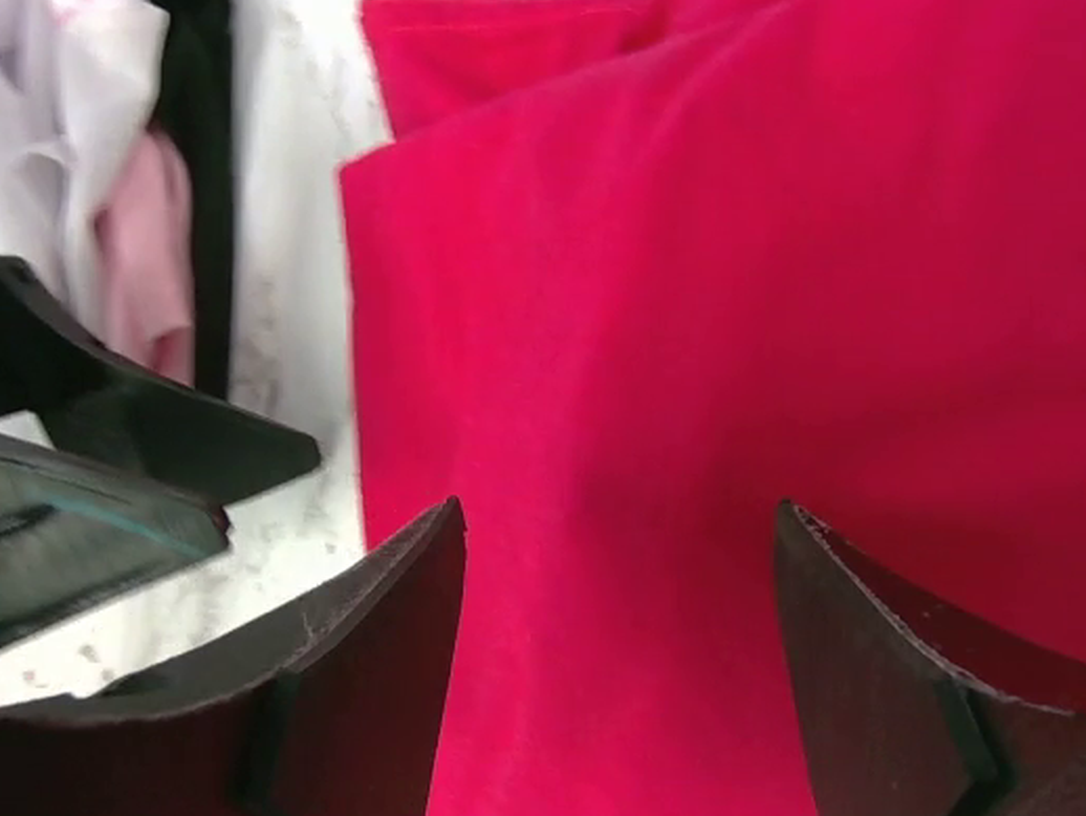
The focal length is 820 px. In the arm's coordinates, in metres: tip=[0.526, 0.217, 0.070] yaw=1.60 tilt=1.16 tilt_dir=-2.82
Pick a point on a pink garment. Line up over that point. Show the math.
Pink garment: pixel (143, 221)
Where the gripper would land: (678, 533)
Gap right in the image ≈ -0.225 m
Gap up in the image ≈ 0.126 m
Image right, in the arm's axes = (cos(yaw), sin(yaw)) = (cos(1.60), sin(1.60)) = (-0.029, 1.000)
Image up, in the arm's axes = (-sin(yaw), cos(yaw)) = (-1.000, -0.029)
Move = gap right × image right + gap up × image up = -0.225 × (-0.029, 1.000) + 0.126 × (-1.000, -0.029) = (-0.119, -0.229) m
Target = tip + move = (0.526, 0.217) + (-0.119, -0.229) = (0.407, -0.012) m
Length of the move = √((-0.119)² + (-0.229)²) = 0.258 m
Already lined up (within 0.02 m)? 0.258 ≥ 0.02, so no
